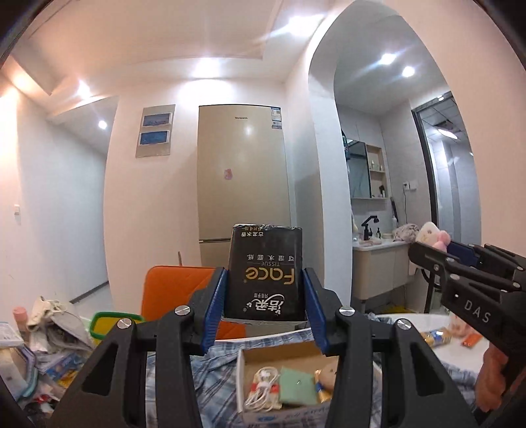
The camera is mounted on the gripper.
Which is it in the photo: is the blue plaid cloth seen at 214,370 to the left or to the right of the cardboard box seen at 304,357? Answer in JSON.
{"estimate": "left"}

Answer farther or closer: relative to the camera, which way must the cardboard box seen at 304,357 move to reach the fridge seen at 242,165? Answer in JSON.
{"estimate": "farther"}

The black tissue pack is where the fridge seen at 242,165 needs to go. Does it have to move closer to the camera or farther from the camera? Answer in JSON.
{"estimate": "closer"}

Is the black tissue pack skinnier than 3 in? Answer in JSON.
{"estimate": true}

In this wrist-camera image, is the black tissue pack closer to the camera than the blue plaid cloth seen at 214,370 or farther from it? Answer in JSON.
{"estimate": "closer"}

